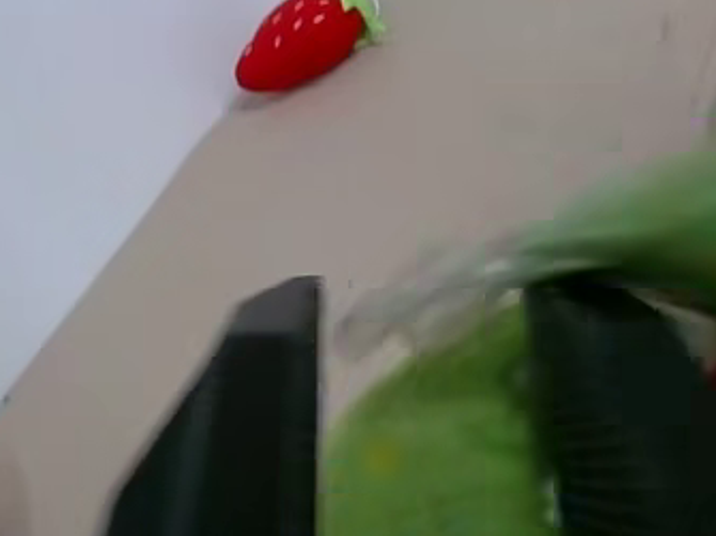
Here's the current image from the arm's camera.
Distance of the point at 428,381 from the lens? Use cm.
10.7

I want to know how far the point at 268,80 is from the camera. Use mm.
649

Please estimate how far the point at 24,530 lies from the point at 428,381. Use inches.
16.1

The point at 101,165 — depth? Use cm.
61.9

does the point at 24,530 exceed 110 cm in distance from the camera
no

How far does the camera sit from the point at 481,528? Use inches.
3.7

